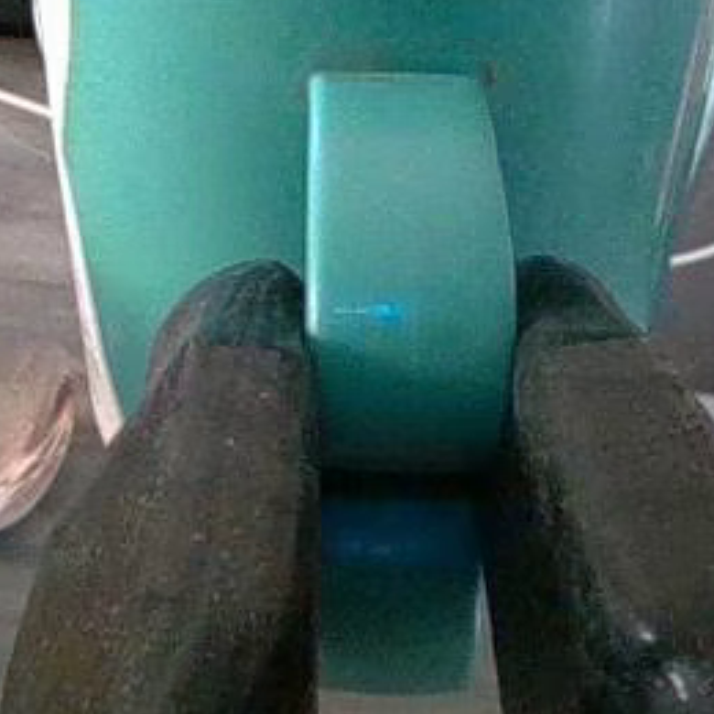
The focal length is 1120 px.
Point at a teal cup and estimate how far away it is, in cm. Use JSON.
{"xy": [377, 45], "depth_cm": 9.5}
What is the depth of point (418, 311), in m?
0.08
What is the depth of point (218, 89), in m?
0.10
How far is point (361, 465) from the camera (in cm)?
8.1
